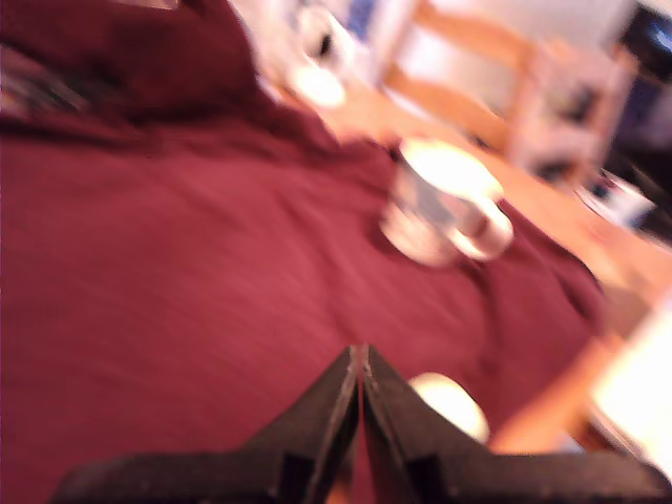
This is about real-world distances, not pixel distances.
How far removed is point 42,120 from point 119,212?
0.474 feet

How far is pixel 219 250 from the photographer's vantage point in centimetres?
36.3

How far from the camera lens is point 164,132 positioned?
47.1 cm

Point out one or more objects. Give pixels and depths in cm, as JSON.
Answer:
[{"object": "capsule", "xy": [453, 404], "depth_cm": 24.6}, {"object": "cup", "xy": [441, 201], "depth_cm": 40.2}]

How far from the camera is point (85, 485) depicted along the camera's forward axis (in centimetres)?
5.6

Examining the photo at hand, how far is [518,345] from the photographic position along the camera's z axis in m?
0.34

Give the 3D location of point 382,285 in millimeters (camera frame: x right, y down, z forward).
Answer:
(35, 23, 382)

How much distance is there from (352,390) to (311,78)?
0.68 meters

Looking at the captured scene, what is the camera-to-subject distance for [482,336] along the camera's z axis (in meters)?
0.35

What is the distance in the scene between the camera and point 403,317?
356mm

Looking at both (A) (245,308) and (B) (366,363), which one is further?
(A) (245,308)

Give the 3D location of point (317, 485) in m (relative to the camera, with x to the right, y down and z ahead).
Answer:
(-0.003, 0.034, 0.070)

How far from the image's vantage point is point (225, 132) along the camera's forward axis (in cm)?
50.6

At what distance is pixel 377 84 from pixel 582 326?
0.76 metres

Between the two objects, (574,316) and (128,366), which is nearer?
(128,366)

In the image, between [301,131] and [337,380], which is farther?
[301,131]

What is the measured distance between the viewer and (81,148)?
42.3cm

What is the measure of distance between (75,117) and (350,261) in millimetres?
297
